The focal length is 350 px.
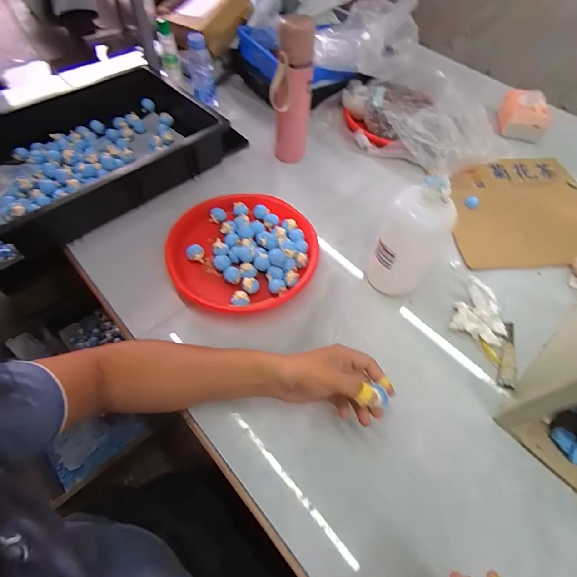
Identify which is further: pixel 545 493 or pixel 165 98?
pixel 165 98

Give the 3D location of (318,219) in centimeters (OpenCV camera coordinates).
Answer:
(6.0, -13.7, 69.8)

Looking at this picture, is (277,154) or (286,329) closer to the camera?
(286,329)

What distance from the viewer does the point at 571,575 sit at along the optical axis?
0.385 metres

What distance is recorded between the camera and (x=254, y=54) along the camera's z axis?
0.852 m

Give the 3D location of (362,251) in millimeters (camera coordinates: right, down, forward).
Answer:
(134, -68, 635)

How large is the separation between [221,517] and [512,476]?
407mm

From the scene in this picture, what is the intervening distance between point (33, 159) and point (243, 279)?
47.5 cm

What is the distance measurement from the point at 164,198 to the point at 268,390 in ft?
1.488

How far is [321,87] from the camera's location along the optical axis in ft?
2.744

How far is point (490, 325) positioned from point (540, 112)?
584mm

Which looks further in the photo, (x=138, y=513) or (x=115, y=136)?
(x=115, y=136)

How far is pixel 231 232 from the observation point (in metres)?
0.616

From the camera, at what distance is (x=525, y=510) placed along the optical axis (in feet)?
1.388

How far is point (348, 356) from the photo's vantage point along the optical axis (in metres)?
0.446

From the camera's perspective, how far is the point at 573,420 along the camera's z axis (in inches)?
18.77

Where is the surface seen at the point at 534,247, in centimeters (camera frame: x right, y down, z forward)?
(51.8, -8.5, 73.7)

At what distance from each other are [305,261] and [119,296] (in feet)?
1.356

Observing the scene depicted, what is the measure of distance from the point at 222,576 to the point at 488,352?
504 millimetres

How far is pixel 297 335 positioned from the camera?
55.2 cm

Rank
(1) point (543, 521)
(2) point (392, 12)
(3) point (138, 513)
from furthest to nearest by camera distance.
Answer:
1. (2) point (392, 12)
2. (3) point (138, 513)
3. (1) point (543, 521)

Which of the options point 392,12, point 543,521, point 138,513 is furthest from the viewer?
point 392,12

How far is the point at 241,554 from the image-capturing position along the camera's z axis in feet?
1.656
